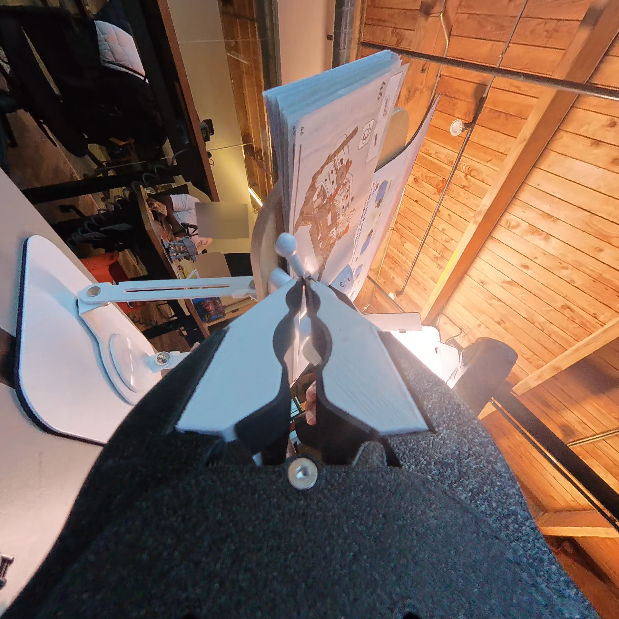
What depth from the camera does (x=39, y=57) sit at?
4.729ft

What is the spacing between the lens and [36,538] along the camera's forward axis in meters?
0.12

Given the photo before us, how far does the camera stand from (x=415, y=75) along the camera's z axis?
2.42 m

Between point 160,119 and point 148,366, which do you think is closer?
point 148,366

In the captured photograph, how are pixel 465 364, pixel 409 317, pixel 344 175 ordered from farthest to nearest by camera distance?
1. pixel 409 317
2. pixel 465 364
3. pixel 344 175

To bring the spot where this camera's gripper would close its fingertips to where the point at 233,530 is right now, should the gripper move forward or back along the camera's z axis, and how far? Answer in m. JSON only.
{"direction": "back", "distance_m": 0.108}

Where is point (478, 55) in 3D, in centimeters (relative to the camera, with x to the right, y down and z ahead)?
(139.9, -209.7, 214.5)

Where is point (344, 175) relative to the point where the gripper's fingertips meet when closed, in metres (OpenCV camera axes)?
(0.025, -0.084, 0.038)

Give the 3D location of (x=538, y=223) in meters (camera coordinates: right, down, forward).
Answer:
(1.921, -0.723, 2.178)

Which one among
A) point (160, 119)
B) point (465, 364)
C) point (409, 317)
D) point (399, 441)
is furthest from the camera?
point (160, 119)

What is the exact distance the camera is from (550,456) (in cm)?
233.7

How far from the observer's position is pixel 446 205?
2866 millimetres

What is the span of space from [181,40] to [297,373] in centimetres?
364.1

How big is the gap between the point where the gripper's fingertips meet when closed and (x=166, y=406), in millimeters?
100

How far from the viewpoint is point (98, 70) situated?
56.59 inches

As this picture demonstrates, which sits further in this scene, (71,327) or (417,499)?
(71,327)

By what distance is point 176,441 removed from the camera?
0.202ft

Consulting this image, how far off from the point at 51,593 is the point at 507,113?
3126mm

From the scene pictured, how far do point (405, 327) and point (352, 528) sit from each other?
23.37 inches

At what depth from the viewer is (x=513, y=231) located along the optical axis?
93.33 inches

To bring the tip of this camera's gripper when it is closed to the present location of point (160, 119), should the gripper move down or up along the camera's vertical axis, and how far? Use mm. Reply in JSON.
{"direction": "up", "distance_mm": 1157}

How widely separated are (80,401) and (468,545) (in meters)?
0.23

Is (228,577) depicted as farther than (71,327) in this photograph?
No

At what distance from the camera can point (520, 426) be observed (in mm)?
2609

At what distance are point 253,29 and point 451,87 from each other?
255.3 centimetres

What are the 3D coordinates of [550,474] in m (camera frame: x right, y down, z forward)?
(2.701, 1.848, 2.911)

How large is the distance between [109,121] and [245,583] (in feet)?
7.22
